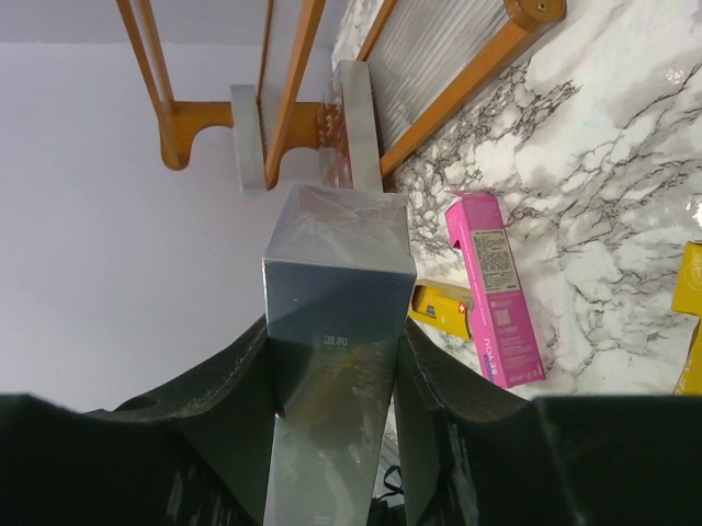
- How far away from the viewer does the spot at (x=205, y=368) sit? Roughly is fine. Answer in a sentence.
- The image puts the spot at (x=205, y=368) at a depth of 9 cm.
- Of the two, the spot at (x=280, y=135) and the spot at (x=45, y=344), which one is farther back? Answer in a sentence.
- Of the two, the spot at (x=280, y=135) and the spot at (x=45, y=344), the farther is the spot at (x=45, y=344).
- How much distance separates the camera from the spot at (x=246, y=218)? Roughly is fine. Answer in a sentence.
- The image puts the spot at (x=246, y=218) at a depth of 79 cm.
